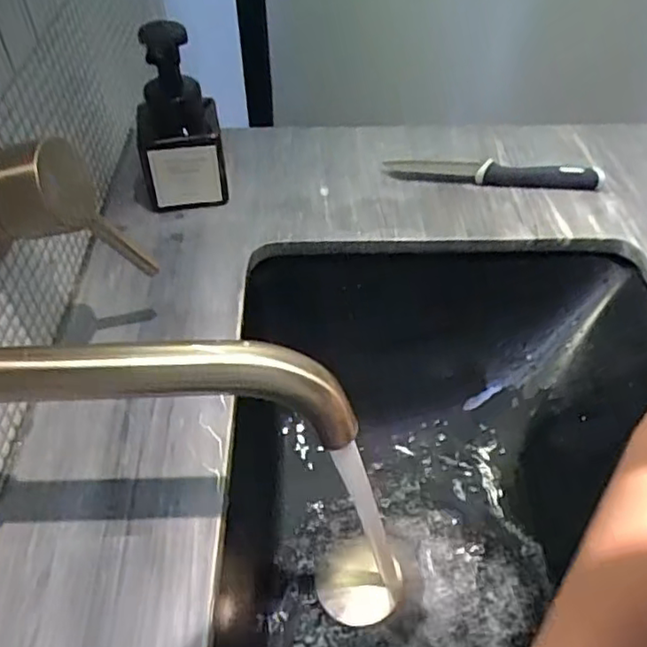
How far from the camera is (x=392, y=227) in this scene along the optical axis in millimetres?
526

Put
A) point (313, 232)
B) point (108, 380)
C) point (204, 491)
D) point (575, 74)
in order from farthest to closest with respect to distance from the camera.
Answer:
point (575, 74) → point (313, 232) → point (204, 491) → point (108, 380)

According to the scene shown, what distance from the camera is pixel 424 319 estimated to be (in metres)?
0.549

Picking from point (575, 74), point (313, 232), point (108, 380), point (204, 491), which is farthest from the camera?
point (575, 74)

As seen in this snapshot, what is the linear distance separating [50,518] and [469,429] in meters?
0.334

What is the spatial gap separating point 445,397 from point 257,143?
30.0 cm

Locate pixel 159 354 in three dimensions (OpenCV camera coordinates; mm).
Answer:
(-67, 12, 257)

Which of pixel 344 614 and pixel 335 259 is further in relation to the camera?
pixel 335 259

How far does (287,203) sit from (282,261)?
0.185 feet

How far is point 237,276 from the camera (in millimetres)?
485

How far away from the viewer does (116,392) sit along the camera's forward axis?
0.846 feet

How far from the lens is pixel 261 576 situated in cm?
48.5

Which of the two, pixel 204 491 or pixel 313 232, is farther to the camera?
pixel 313 232

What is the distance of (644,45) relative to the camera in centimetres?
96.4

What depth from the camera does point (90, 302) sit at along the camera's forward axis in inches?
18.40

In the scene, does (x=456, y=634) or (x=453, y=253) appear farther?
(x=453, y=253)

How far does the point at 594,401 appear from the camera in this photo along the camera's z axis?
505mm

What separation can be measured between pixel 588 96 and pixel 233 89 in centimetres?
58.5

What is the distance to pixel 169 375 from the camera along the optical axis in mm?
255

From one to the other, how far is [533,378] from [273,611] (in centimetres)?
28.0

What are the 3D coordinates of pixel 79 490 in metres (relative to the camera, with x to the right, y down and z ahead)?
(-0.141, 0.096, 0.364)

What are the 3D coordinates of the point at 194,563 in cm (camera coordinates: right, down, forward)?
(-6.8, 12.7, 33.5)

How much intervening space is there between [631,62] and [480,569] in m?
0.850
